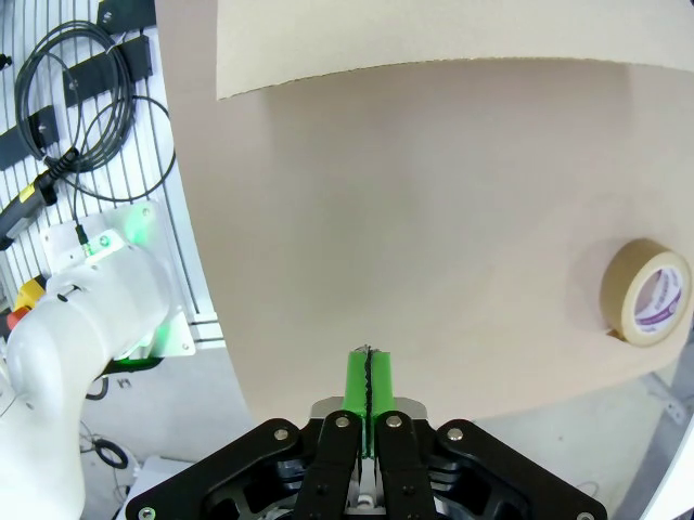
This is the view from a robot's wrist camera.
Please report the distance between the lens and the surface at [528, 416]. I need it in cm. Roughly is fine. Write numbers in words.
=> One hundred fifty-seven centimetres
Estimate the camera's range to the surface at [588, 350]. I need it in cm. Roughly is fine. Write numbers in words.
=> Forty centimetres
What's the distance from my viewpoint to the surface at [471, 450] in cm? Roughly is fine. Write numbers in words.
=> Nine centimetres
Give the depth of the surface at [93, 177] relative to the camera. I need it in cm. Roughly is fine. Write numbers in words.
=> Forty-eight centimetres
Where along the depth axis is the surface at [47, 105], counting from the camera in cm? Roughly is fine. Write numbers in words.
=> Forty-four centimetres
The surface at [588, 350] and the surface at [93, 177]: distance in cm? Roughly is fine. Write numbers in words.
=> Seventy centimetres
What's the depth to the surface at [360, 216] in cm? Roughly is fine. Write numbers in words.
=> Thirty-five centimetres
